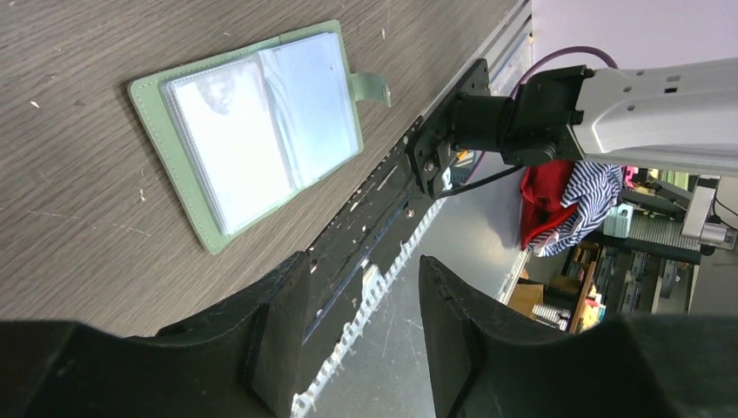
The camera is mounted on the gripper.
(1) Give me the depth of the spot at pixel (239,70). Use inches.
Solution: About 8.3 inches.
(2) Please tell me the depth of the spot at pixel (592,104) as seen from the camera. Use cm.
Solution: Roughly 32.1 centimetres.
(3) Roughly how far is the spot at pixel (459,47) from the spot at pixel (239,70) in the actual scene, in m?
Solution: About 0.311 metres, straight-line.
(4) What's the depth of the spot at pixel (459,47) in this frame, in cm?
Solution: Somewhere near 43.8 centimetres.
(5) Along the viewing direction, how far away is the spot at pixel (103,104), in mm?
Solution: That's 172 millimetres.
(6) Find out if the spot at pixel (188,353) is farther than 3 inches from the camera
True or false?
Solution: False
